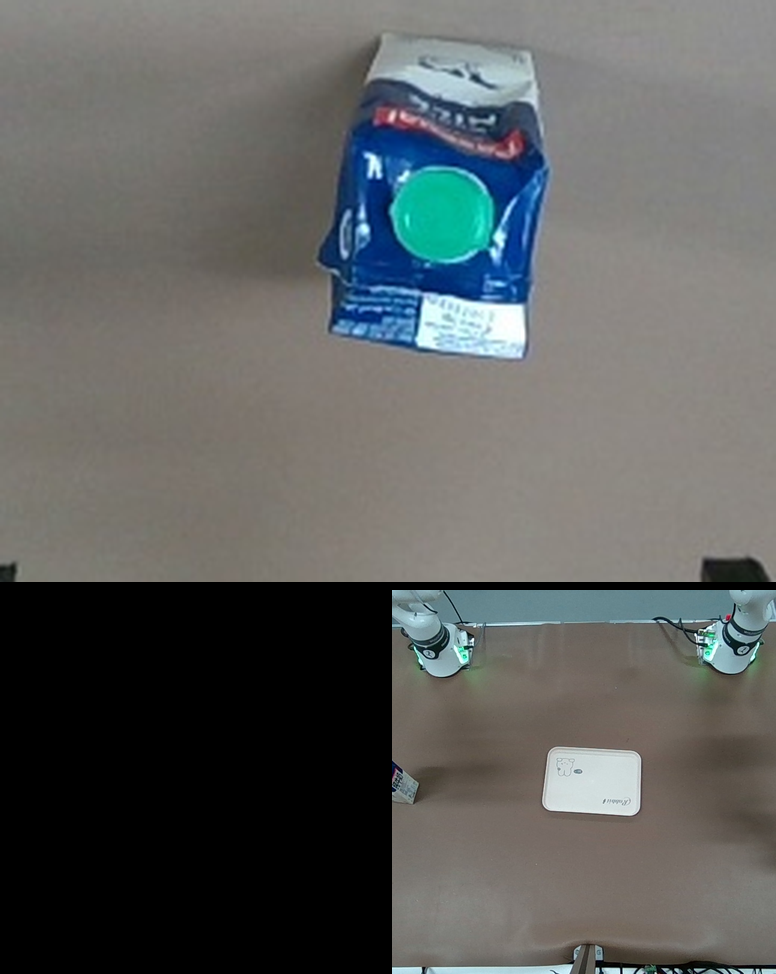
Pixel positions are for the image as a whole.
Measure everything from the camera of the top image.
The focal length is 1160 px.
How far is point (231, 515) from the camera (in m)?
0.64
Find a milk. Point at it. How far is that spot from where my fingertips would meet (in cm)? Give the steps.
Where the fingertips would meet: at (360, 580), depth ≈ 16.4 cm
Milk: at (437, 225), depth ≈ 38.5 cm
Ahead = object depth - fingertip depth = 38.5 - 16.4 = 22.1 cm
Right of the fingertips ≈ 1.1 cm
Down from the fingertips ≈ -3.8 cm
Straight-line distance = √(ahead² + right² + down²) = √(22.1² + 1.1² + (-3.8)²) = 22.5 cm
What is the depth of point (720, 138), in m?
0.59
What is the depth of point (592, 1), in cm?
57.4
